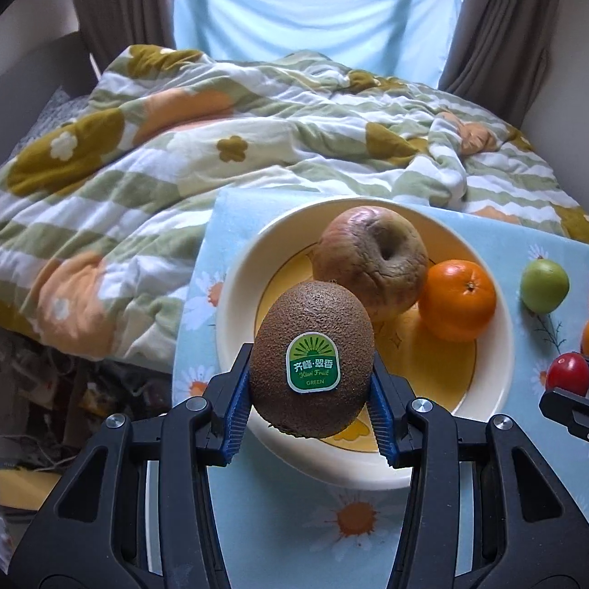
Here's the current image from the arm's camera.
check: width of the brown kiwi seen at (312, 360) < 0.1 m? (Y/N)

Y.

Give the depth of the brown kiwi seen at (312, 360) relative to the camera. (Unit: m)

0.091 m.

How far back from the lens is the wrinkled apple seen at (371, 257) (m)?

0.144 m.

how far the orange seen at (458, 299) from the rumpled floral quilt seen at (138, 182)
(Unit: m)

0.563 m.

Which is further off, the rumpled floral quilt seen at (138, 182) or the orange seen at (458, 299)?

The rumpled floral quilt.

